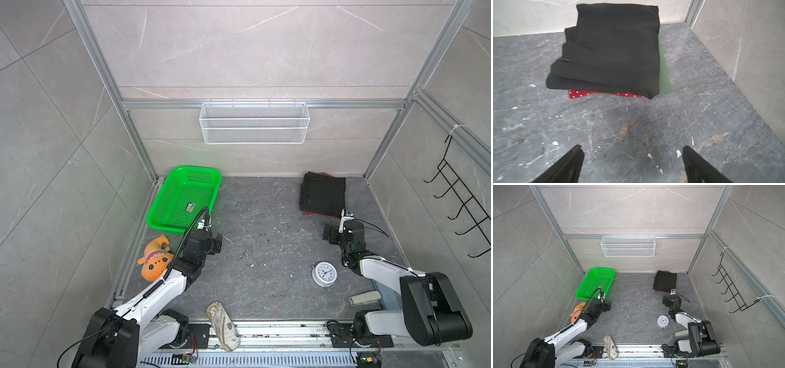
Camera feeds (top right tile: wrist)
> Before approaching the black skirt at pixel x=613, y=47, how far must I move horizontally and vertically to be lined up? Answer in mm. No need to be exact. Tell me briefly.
42 millimetres left and 70 millimetres up, then it's aligned.
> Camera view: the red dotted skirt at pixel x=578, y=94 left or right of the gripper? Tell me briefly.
It's left for the red dotted skirt at pixel x=578, y=94.
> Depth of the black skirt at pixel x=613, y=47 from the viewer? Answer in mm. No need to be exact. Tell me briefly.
Around 204 millimetres.
